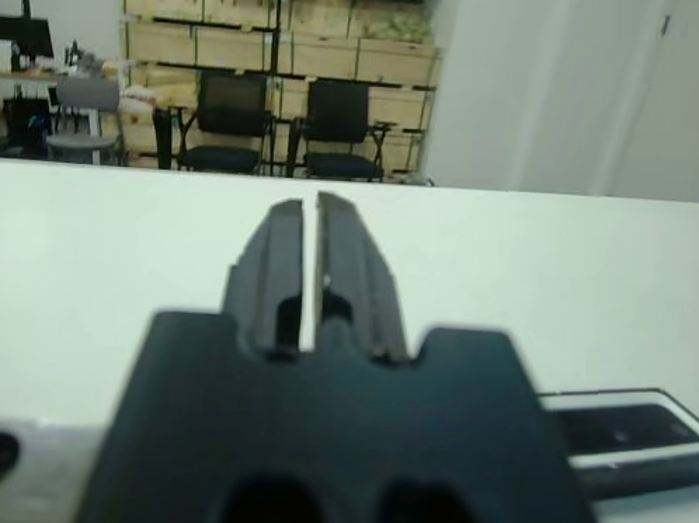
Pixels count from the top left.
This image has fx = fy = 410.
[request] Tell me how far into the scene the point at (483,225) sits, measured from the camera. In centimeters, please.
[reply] That's 58.6 cm.
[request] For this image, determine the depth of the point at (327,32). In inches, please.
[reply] Maybe 101.9 in.
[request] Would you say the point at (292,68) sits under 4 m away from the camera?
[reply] yes
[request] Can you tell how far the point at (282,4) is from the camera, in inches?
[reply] Somewhere near 98.7 in.
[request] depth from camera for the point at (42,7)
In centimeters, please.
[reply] 304.0 cm or so.
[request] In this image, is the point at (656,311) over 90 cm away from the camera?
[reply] no
